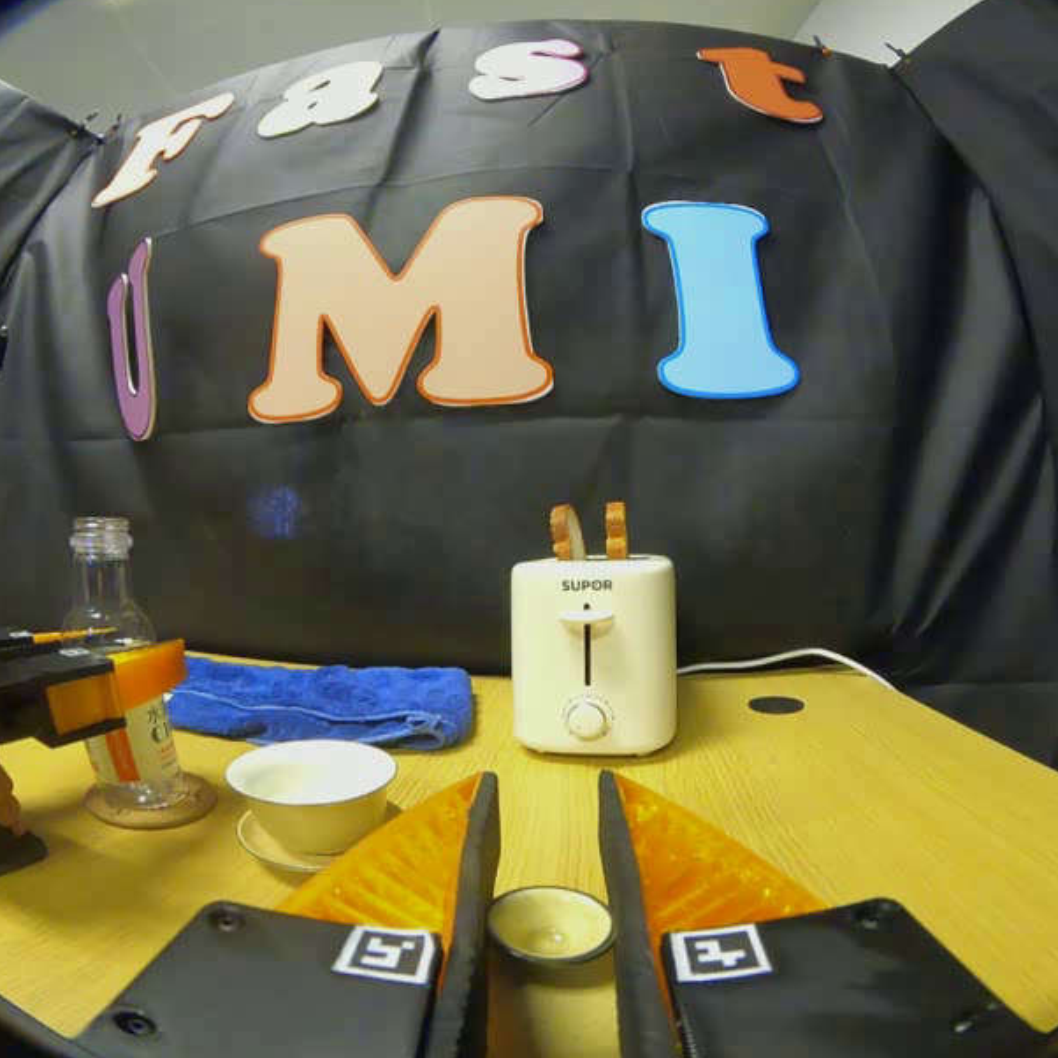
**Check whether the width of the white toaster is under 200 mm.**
yep

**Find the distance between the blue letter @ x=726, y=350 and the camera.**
596 mm

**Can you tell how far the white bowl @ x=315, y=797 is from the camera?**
252 mm

